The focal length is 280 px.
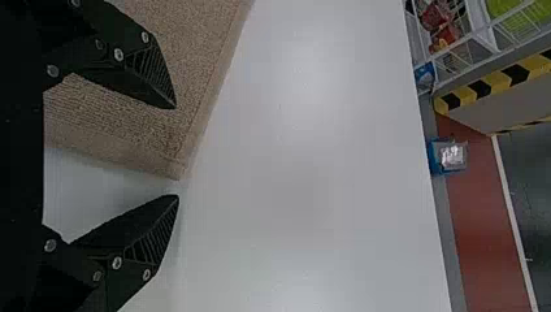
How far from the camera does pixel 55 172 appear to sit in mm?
158

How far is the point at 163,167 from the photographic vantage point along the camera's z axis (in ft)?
0.624

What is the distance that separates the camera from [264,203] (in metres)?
0.224

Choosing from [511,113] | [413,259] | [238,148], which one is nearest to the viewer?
[238,148]

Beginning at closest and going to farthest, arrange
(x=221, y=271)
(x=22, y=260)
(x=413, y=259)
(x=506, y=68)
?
(x=22, y=260) → (x=221, y=271) → (x=413, y=259) → (x=506, y=68)

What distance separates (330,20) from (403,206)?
23.5cm

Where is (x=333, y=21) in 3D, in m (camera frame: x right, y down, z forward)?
(0.065, -0.163, 0.343)

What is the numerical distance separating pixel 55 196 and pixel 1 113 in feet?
0.258

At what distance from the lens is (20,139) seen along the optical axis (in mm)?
95

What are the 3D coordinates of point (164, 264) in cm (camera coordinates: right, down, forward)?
(-7.2, 6.8, 17.4)

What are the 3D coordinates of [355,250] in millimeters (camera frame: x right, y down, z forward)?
(69, 88, 258)

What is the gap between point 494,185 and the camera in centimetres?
222.9

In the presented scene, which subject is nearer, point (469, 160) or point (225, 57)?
point (225, 57)

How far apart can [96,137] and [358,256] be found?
22.9 centimetres

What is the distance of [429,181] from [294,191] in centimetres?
20.6

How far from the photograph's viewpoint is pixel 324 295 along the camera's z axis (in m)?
0.228

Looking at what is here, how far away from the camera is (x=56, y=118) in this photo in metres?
0.164

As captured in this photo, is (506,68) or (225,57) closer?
(225,57)

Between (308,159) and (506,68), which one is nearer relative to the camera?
(308,159)

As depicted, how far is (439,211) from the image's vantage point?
1730 mm

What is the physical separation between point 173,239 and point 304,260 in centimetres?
10.5

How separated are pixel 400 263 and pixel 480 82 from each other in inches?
78.61

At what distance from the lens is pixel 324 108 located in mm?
292
